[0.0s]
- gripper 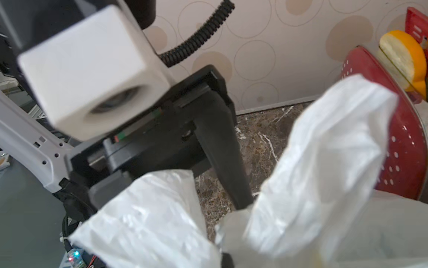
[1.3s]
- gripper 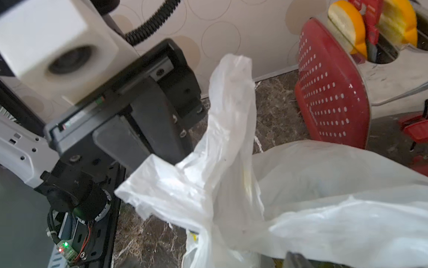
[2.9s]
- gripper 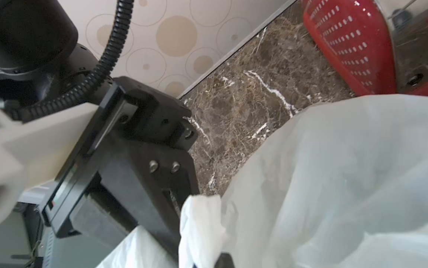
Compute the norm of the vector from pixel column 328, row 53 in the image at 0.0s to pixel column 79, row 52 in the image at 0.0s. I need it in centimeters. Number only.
64.8

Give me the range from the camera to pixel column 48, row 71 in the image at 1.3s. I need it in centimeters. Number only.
9.3

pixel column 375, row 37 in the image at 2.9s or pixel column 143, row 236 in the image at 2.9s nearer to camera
pixel column 143, row 236 in the image at 2.9s

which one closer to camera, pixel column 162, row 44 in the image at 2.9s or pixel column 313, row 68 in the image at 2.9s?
pixel column 313, row 68 in the image at 2.9s

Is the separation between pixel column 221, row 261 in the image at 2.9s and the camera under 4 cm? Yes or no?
no

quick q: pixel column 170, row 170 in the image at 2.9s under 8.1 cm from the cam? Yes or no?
no

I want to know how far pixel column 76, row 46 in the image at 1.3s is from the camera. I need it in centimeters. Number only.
8.9

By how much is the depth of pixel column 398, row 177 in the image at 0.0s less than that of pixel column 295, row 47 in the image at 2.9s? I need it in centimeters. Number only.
22.6

